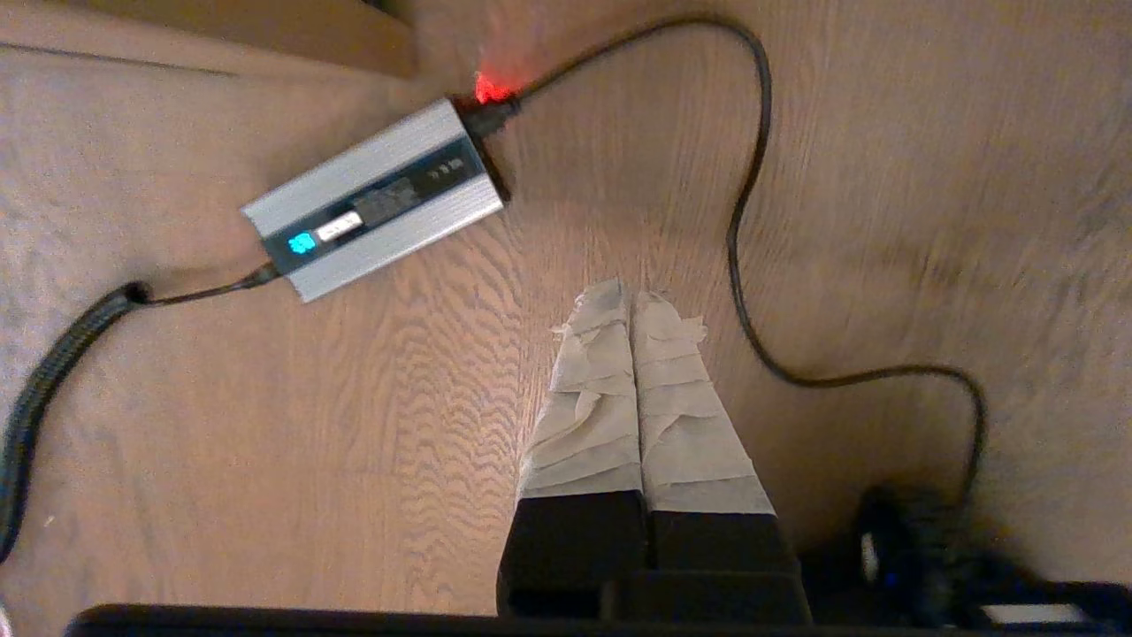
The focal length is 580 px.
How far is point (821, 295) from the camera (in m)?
0.599
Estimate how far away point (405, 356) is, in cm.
62.9
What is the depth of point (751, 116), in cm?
54.3
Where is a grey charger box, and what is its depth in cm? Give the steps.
Pixel: (407, 187)
Opposite edges: (272, 261), (477, 150)
Apparent size = √((477 - 272)² + (261 - 150)²) = 233 px
True size ≈ 22.1 cm
Distance = focal length · true size / apparent size = 580 · 22.1 / 233 = 55.0 cm
